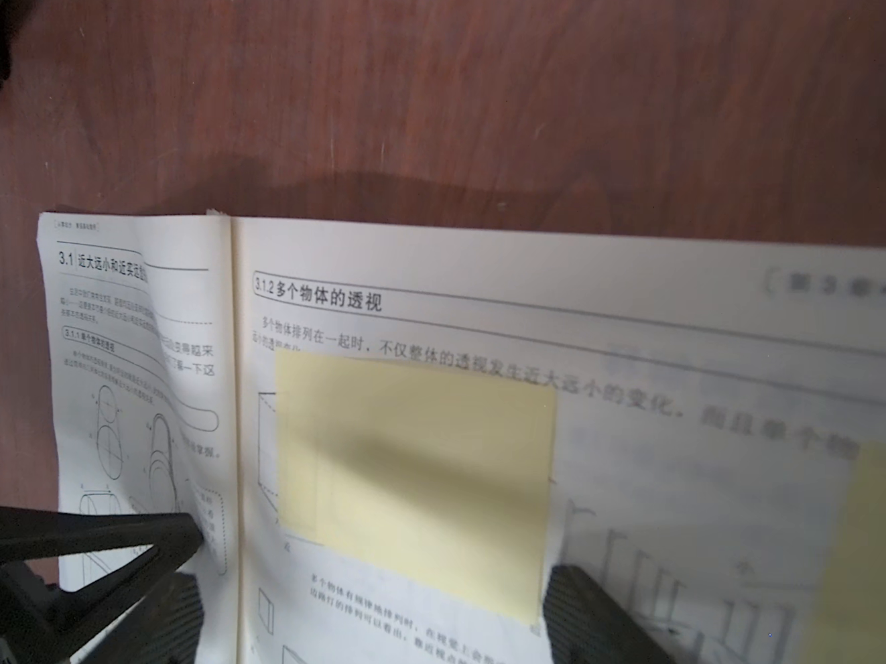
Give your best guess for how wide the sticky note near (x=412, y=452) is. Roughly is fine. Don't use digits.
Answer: Six centimetres
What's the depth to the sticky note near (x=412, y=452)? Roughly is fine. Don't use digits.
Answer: Twelve centimetres
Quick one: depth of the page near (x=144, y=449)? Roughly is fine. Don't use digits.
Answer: Twenty-one centimetres
